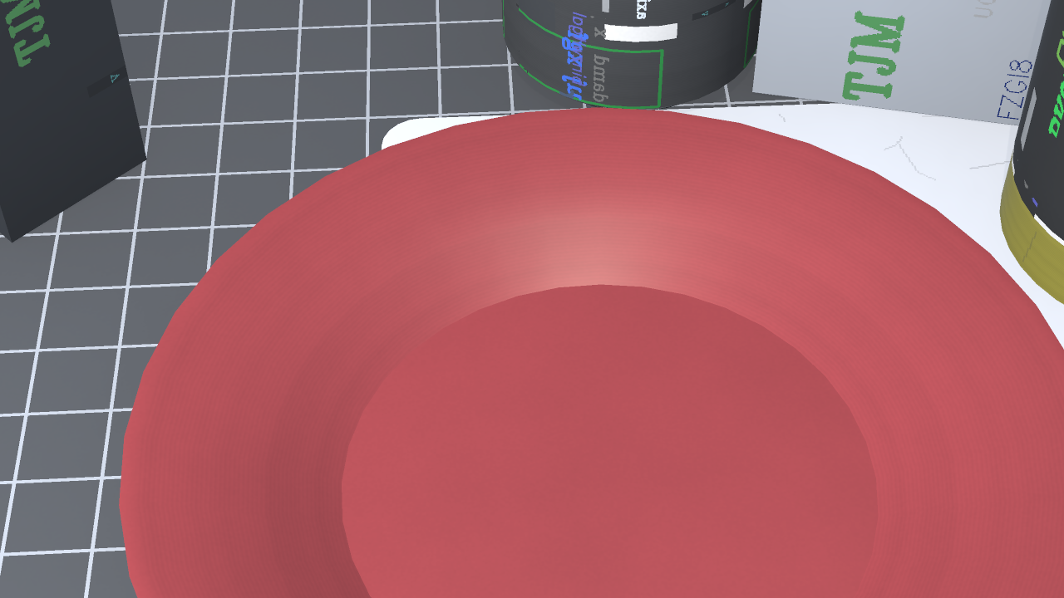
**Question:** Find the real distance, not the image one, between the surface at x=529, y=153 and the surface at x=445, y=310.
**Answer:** The distance is about 1.6 inches.

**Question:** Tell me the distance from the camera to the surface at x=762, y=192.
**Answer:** 15.3 inches or so.

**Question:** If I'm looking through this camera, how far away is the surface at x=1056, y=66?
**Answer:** Looks like 14.1 inches.

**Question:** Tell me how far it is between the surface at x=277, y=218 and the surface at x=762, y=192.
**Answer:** It's about 4.1 inches.

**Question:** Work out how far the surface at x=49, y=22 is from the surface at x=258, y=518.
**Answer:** Roughly 4.6 inches.

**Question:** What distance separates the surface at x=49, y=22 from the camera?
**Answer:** Depth: 14.7 inches.

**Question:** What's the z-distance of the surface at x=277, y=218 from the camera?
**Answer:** 14.8 inches or so.

